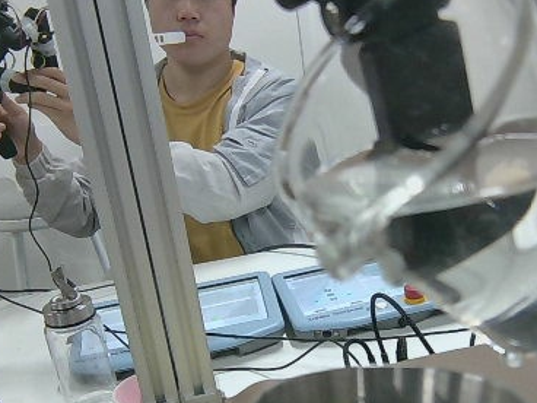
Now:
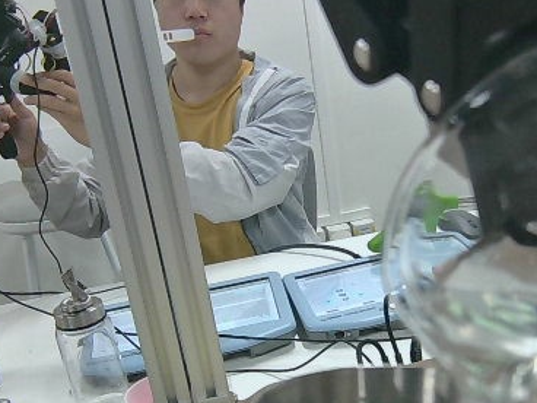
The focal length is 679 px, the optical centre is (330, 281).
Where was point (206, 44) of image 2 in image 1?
[197, 45]
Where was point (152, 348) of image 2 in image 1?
[140, 345]
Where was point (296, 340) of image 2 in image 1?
[284, 339]
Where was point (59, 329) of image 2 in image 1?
[48, 326]
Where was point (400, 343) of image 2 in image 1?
[386, 343]
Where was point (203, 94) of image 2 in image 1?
[194, 94]
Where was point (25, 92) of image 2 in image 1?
[16, 90]
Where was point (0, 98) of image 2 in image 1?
out of view
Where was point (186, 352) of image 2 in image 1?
[173, 350]
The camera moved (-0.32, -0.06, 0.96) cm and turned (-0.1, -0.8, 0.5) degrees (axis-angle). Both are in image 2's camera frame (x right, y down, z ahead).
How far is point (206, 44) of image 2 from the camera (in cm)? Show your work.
In image 1: (197, 45)
Lens distortion: small
Without the rotation = (197, 45) rotated by (0.1, 0.8, -0.5) degrees = (205, 45)
Parallax in x = 205 - 206 = -1 px, too small to triangulate
Depth ≈ 126.1 cm
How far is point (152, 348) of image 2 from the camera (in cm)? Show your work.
In image 1: (140, 345)
Lens distortion: small
Without the rotation = (140, 345) rotated by (0.1, 0.8, -0.5) degrees = (151, 345)
Parallax in y = 345 - 348 = -3 px, too small to triangulate
Depth ≈ 54.6 cm
